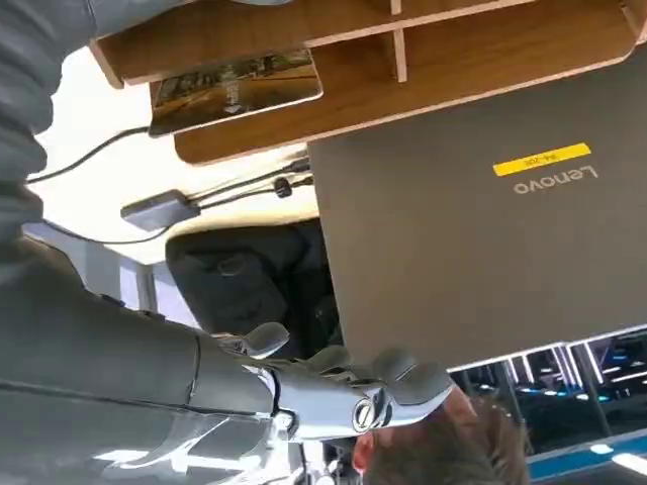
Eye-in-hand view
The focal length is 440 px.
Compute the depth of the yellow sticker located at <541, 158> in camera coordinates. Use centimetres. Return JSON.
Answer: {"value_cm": 35.1}
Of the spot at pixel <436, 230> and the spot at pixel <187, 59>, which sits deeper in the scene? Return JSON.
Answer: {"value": "spot at pixel <436, 230>"}
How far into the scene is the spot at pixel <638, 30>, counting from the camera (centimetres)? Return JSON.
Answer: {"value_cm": 17.9}
